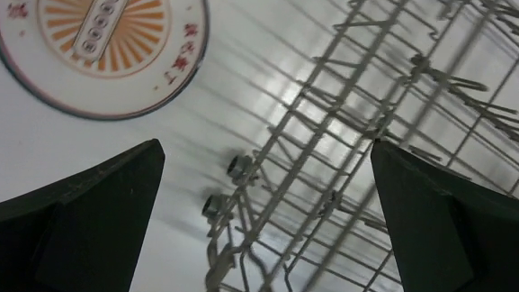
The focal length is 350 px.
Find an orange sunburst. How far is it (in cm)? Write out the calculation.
Location: (138, 40)
Endpoints: (39, 14), (168, 14)
Apparent size = 168 − 39 = 129 px
Actual size ≈ 12.3 cm
Depth = focal length × actual size / apparent size = 350 × 12.3 / 129 = 33.4 cm
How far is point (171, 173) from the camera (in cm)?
39.8
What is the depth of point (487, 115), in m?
0.462
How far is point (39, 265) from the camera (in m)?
0.074
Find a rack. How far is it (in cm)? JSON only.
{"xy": [410, 72], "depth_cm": 43.1}
